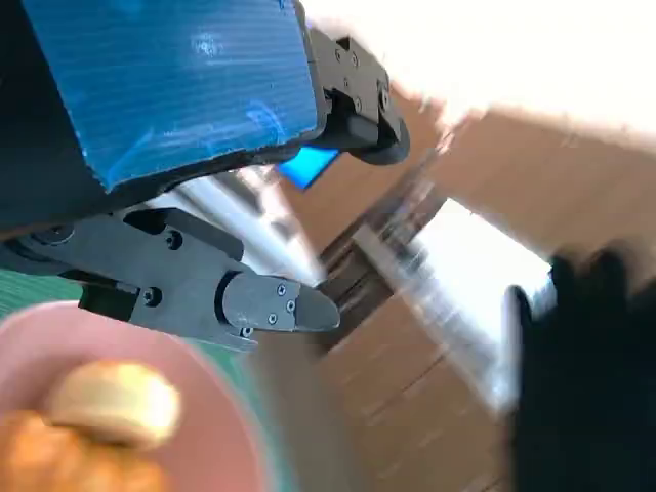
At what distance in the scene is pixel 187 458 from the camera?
306 mm

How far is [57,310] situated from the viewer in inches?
10.08

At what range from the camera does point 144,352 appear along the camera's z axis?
0.317 m

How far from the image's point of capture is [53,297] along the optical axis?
39.8 centimetres

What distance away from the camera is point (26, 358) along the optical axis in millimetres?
244

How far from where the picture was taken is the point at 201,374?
33.7cm

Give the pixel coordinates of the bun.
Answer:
(114, 403)

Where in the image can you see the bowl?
[220,411]

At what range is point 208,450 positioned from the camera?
31.2 cm
